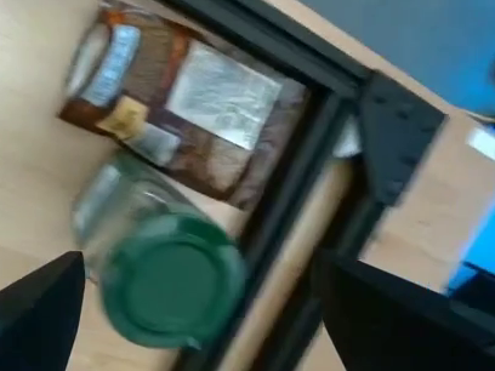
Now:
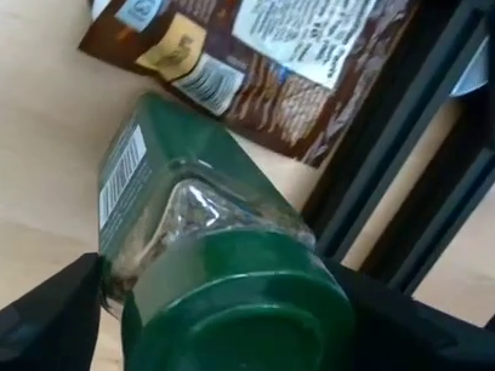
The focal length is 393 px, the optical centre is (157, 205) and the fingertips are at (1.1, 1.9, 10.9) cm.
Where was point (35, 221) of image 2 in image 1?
[25, 248]
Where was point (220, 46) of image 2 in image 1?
[158, 117]
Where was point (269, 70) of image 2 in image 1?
[199, 135]
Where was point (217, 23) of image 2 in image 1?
[156, 102]
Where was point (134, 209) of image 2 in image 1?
[105, 206]
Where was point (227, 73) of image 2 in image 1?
[164, 136]
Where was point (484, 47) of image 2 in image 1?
[353, 124]
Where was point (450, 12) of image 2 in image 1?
[325, 100]
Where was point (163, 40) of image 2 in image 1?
[114, 112]
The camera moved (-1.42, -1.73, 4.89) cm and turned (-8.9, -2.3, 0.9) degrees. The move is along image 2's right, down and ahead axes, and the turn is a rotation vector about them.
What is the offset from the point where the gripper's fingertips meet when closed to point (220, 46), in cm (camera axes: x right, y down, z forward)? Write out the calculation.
In image 1: (158, 117)
Lens distortion: small
With the camera's turn undone = (158, 117) rotated by (8.9, 2.3, -0.9) degrees = (172, 50)
Disparity in x = 172 - 220 = -48 px
Pixels from centre = 172 - 157 = 15 px
Depth = (focal length * move right - pixels from centre * move ahead) / disparity = (393 * (-1.42) - 15 * 4.89) / (-48) = (-558.06 - 73.35) / (-48) = -631.41 / (-48) = 13.2 cm
Right of the camera = (x - centre x) * depth / focal length = (220 - 157) * 13.2 / 393 = 2.1 cm
Down from the camera = (y - centre y) * depth / focal length = (46 - 205) * 13.2 / 393 = -5.3 cm
Offset = (right, down, depth) - fingertips = (2.1, -5.3, 13.2) - (1.1, 1.9, 10.9) = (1.0, -7.2, 2.3) cm
Would the fingertips close on that exact spot? no
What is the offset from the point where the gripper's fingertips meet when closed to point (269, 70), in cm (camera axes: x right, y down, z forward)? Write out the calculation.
In image 1: (199, 135)
Lens distortion: small
With the camera's turn undone = (199, 135) rotated by (8.9, 2.3, -0.9) degrees = (215, 68)
Disparity in x = 215 - 269 = -54 px
Pixels from centre = 215 - 157 = 58 px
Depth = (focal length * move right - pixels from centre * move ahead) / disparity = (393 * (-1.42) - 58 * 4.89) / (-54) = (-558.06 - 283.62) / (-54) = -841.68 / (-54) = 15.6 cm
Right of the camera = (x - centre x) * depth / focal length = (269 - 157) * 15.6 / 393 = 4.4 cm
Down from the camera = (y - centre y) * depth / focal length = (70 - 205) * 15.6 / 393 = -5.4 cm
Offset = (right, down, depth) - fingertips = (4.4, -5.4, 15.6) - (1.1, 1.9, 10.9) = (3.3, -7.3, 4.7) cm
Would the fingertips close on that exact spot? no
